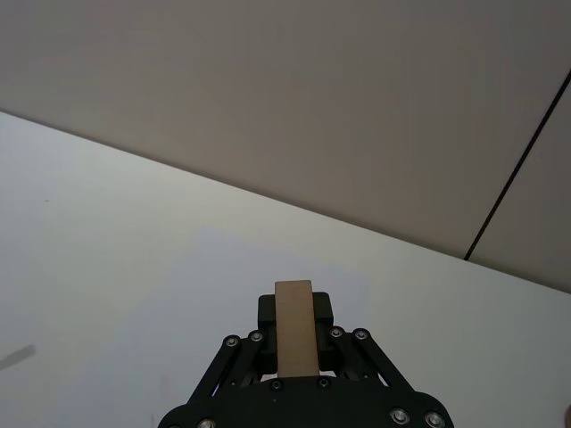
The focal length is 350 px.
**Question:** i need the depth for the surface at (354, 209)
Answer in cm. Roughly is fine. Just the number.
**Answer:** 47

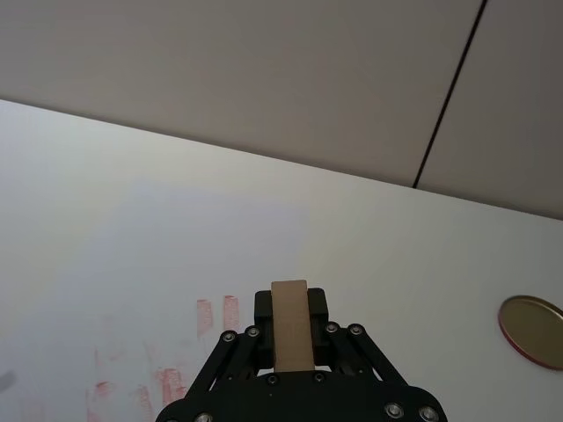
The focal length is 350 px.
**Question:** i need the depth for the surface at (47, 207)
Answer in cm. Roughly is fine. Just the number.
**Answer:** 39

